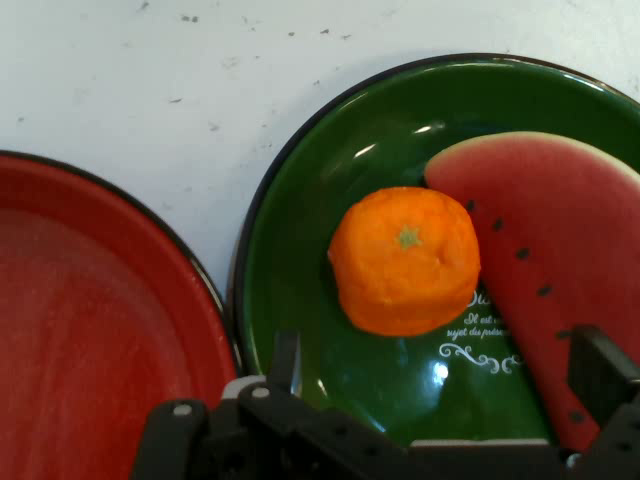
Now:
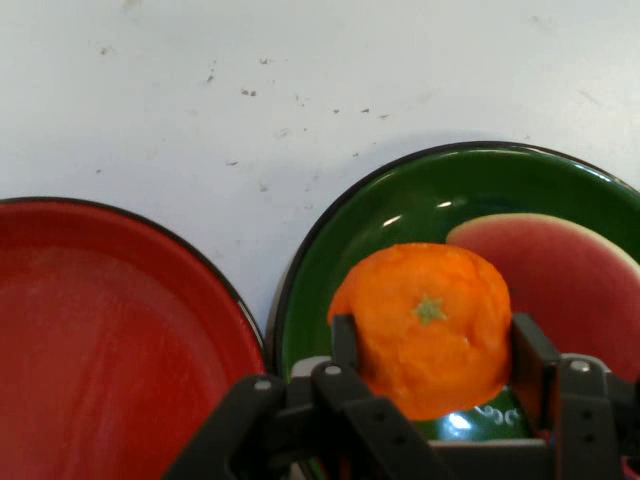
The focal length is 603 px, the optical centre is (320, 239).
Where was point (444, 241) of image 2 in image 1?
[423, 172]
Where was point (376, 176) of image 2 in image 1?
[340, 101]
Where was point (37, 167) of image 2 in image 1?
out of view
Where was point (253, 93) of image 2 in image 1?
[195, 19]
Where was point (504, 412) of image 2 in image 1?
[500, 356]
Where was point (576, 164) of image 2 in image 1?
[565, 74]
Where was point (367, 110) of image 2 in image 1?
[327, 30]
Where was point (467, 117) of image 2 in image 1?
[440, 31]
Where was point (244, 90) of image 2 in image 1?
[184, 16]
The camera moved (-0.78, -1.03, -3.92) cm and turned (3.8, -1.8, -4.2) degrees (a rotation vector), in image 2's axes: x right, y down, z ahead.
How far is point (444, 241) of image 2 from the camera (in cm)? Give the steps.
Same point in image 1: (423, 172)
Lens distortion: small
Corrected for the turn = (423, 172) rotated by (-3.8, 1.8, 4.2) degrees = (445, 220)
Parallax in y = 220 − 241 = -21 px
Pixels from centre = 220 − 239 = -19 px
Depth = (focal length × move down − pixels from centre × move ahead) ÷ parallax = (603 × (-1.03) − (-19) × (-3.92)) ÷ (-21) = (-621.09 − 74.48) ÷ (-21) = -695.57 ÷ (-21) = 33.1 cm
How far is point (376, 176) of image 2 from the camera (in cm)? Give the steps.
Same point in image 1: (340, 101)
Lens distortion: small
Corrected for the turn = (340, 101) rotated by (-3.8, 1.8, 4.2) degrees = (367, 145)
Parallax in y = 145 − 176 = -31 px
Pixels from centre = 145 − 239 = -94 px
Depth = (focal length × move down − pixels from centre × move ahead) ÷ parallax = (603 × (-1.03) − (-94) × (-3.92)) ÷ (-31) = (-621.09 − 368.48) ÷ (-31) = -989.57 ÷ (-31) = 31.9 cm
